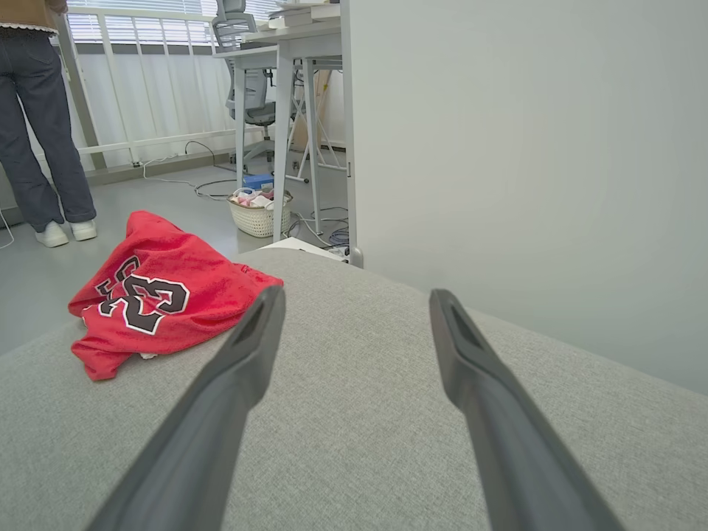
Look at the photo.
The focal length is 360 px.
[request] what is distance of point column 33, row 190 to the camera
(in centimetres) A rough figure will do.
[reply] 146 centimetres.
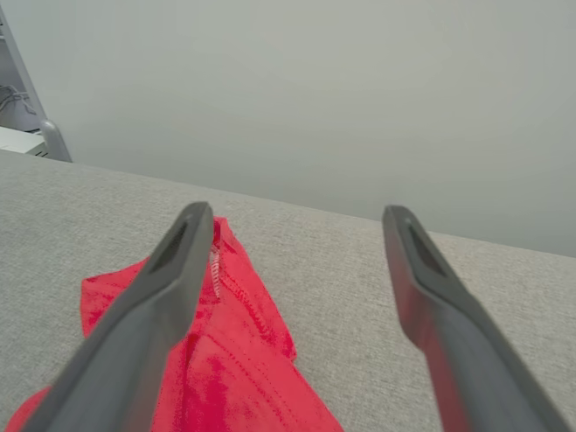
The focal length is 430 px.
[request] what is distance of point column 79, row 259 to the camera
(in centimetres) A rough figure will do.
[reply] 32 centimetres.
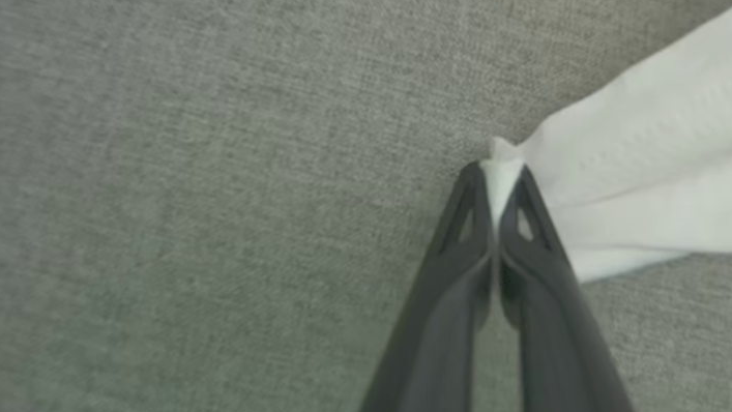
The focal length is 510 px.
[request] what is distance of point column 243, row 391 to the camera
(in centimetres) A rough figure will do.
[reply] 11 centimetres.
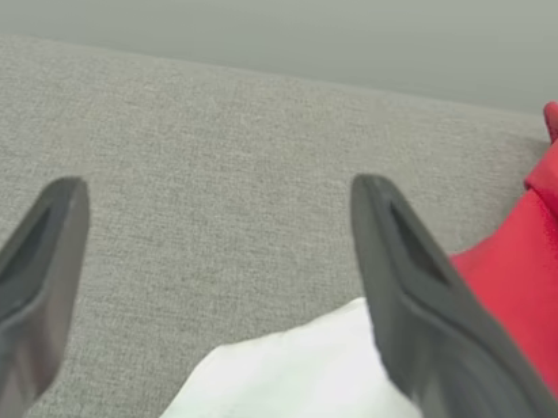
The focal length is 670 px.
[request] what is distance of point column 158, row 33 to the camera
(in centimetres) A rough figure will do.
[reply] 69 centimetres.
